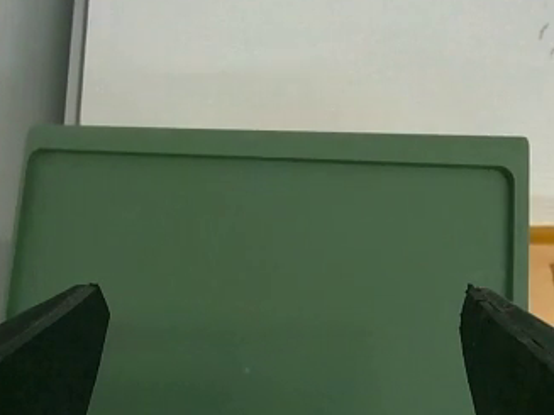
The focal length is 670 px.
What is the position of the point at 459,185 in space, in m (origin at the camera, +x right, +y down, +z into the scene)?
(0.068, -0.008, 0.245)

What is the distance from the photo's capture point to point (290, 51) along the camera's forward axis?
50.5 cm

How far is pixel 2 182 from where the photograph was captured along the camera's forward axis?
556mm

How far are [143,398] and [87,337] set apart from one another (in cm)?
11.6

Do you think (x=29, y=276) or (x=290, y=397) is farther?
(x=29, y=276)

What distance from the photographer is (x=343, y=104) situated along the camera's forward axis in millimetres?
490

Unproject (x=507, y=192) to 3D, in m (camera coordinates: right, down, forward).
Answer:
(0.085, -0.006, 0.242)

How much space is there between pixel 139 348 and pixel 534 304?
292mm

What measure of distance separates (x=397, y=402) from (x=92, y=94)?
1.249 ft

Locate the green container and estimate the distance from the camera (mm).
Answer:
(268,373), 243 mm

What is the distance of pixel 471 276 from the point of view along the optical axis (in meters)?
0.24

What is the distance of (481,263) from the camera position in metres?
0.24

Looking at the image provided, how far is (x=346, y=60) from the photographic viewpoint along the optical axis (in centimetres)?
49.6

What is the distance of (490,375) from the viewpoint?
12.4cm

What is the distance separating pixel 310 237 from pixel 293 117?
25.6cm

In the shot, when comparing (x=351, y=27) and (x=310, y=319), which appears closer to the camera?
(x=310, y=319)

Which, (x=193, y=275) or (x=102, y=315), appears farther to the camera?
(x=193, y=275)

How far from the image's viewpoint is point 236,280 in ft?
0.82
